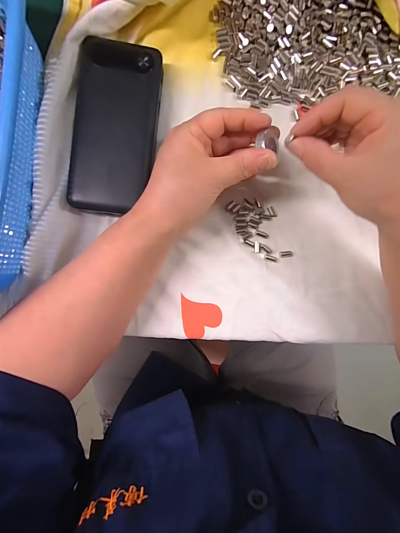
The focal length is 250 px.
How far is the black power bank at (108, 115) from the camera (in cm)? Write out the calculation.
Endpoints: (123, 42), (107, 215)
Actual size ≈ 16.6 cm
Apparent size = sqrt((123 - 107)^2 + (215 - 42)^2) = 174 px
Depth = focal length * actual size / apparent size = 250 * 16.6 / 174 = 23.9 cm
